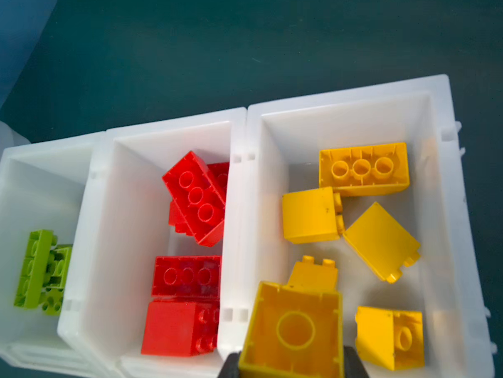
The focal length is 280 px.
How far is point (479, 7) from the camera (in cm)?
24.1
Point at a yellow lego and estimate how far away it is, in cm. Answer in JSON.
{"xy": [364, 170], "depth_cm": 21.3}
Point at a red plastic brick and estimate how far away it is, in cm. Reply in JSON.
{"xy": [181, 328], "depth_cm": 18.9}
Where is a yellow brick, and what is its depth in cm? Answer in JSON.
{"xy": [378, 237], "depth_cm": 18.6}
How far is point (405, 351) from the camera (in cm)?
17.2
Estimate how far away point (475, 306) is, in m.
0.13
